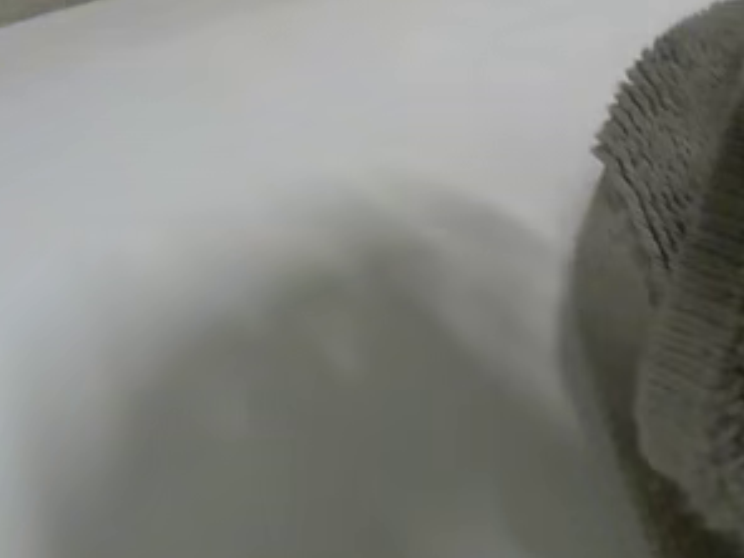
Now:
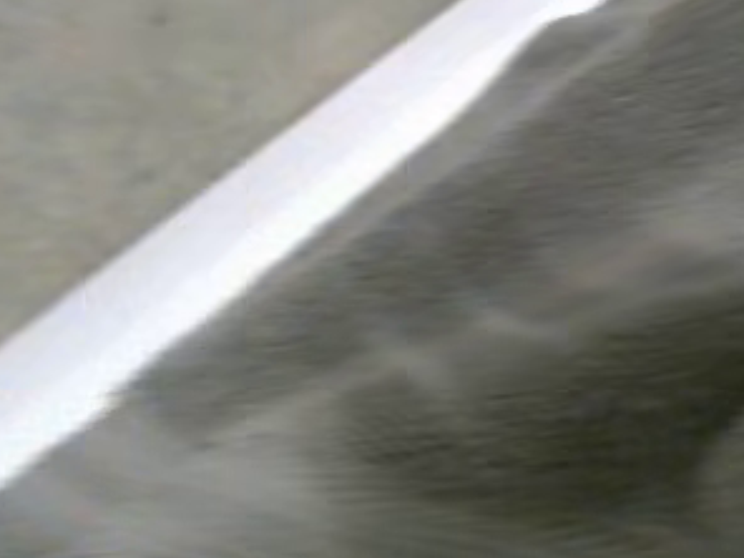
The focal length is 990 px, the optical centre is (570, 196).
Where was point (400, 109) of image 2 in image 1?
[31, 78]
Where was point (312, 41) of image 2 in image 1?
out of view
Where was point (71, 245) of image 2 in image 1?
out of view
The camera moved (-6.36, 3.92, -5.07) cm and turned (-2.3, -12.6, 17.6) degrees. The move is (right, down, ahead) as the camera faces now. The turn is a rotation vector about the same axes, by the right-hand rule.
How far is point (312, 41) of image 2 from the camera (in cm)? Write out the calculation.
Same point in image 1: out of view, so can't triangulate
Depth by eye ≈ 63.8 cm
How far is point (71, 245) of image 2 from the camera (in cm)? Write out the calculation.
Same point in image 1: out of view, so can't triangulate
Depth by eye ≈ 59.8 cm
